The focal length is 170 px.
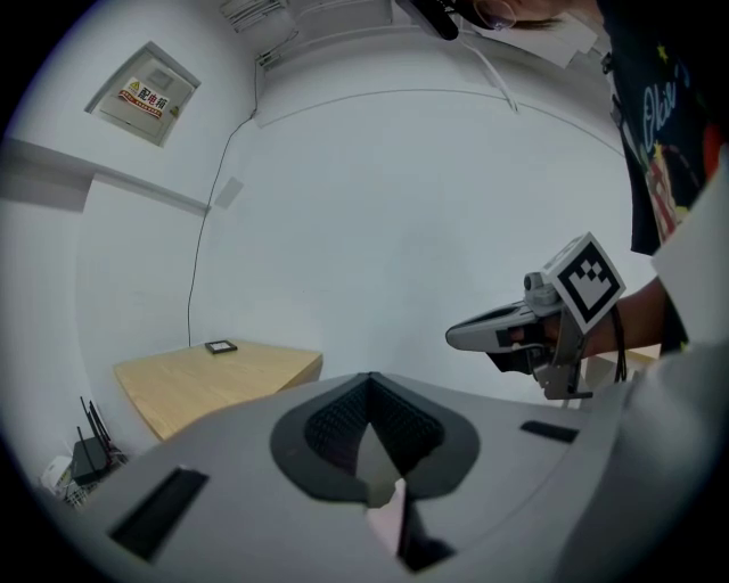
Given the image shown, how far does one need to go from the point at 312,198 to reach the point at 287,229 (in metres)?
0.189

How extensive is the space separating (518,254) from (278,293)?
3.582 ft

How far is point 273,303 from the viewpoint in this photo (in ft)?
2.550

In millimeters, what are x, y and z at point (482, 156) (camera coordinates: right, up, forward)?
(542, 618, 577)

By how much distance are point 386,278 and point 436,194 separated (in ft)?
1.362

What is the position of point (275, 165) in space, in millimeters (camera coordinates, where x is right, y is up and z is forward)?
(-500, 697, 769)

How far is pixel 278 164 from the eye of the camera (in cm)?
76.5

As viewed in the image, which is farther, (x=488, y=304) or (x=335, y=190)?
(x=335, y=190)

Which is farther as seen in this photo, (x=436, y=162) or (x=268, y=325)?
(x=268, y=325)

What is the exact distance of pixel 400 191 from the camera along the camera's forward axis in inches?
25.87

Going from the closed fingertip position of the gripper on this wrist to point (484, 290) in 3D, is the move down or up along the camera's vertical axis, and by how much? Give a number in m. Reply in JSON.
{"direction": "up", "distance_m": 0.050}

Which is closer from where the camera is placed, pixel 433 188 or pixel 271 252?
pixel 433 188

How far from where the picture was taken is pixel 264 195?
78.1 centimetres

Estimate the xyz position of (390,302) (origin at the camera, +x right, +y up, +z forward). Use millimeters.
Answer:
(102, -49, 679)

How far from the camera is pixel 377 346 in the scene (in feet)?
2.261

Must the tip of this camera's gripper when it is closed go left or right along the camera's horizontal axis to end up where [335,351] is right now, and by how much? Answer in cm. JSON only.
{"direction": "left", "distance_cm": 13.7}

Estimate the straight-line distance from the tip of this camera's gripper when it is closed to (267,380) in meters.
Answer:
0.494

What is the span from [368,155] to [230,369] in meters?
1.044

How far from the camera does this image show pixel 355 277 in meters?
0.705

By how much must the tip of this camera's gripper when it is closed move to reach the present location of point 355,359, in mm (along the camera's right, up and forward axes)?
(-46, -245, 598)

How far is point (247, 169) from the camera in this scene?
2.633 feet

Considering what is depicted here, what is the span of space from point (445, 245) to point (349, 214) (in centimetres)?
42.2

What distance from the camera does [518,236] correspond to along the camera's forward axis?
1.858 ft

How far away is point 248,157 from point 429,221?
116.3cm

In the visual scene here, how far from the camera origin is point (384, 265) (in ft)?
2.233
